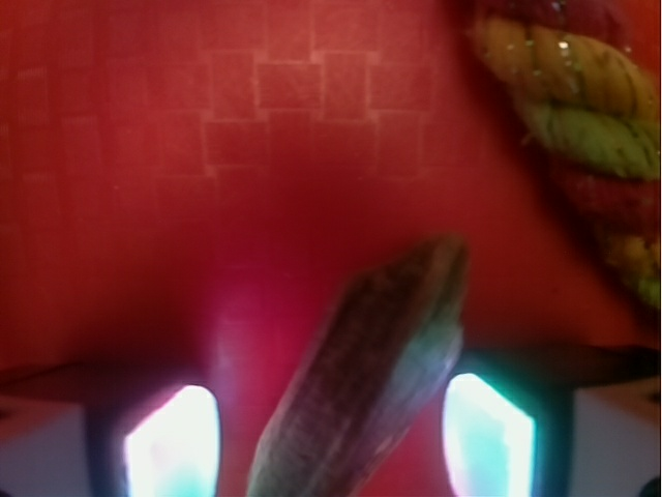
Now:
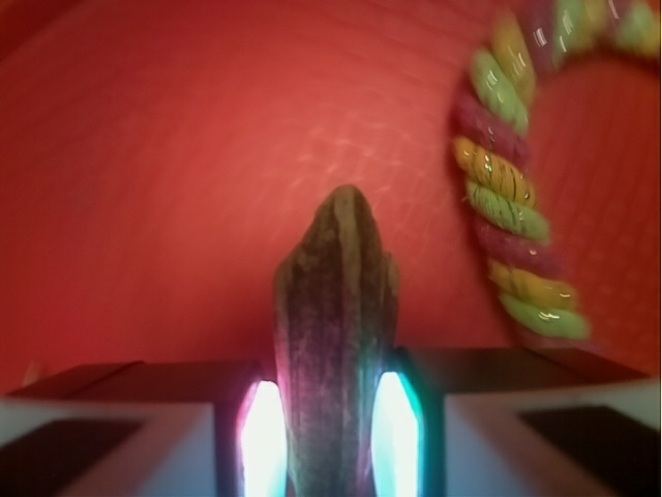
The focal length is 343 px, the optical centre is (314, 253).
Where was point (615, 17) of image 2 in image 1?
out of view
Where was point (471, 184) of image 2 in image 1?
[536, 110]
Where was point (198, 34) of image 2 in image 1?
out of view
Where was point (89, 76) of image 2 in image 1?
out of view
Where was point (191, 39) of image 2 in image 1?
out of view
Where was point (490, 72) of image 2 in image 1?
out of view
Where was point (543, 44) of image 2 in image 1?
out of view
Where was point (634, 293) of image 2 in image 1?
out of view
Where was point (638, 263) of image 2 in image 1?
out of view
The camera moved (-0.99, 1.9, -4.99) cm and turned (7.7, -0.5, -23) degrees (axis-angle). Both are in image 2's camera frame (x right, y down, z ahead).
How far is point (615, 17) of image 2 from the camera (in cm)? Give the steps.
Same point in image 1: out of view, so can't triangulate
Depth by eye ≈ 8.1 cm
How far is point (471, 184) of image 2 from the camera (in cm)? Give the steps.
Same point in image 1: (536, 110)
Lens distortion: too large to triangulate
Depth by eye ≈ 9.3 cm
